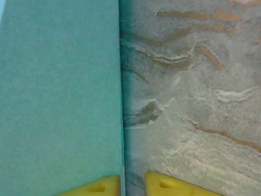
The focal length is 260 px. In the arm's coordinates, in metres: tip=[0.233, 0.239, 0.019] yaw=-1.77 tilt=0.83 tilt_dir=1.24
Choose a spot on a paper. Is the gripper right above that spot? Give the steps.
Paper: pixel (51, 96)
Where the gripper would land: (143, 179)
Offset right in the picture ≈ -0.007 m
Offset up in the picture ≈ 0.039 m
Picture right, in the arm's axes = (cos(yaw), sin(yaw)) = (cos(-1.77), sin(-1.77)) = (-0.198, -0.980)
Picture up, in the arm's axes = (-sin(yaw), cos(yaw)) = (0.980, -0.198)
Move = offset right · picture right + offset up · picture up = -0.007 · (-0.198, -0.980) + 0.039 · (0.980, -0.198) = (0.040, -0.001) m
Target = tip + move = (0.233, 0.239) + (0.040, -0.001) = (0.273, 0.238) m
Length of the move = √(0.040² + (-0.001)²) = 0.040 m
Lined up (within 0.02 m)? 0.040 ≥ 0.02, so no
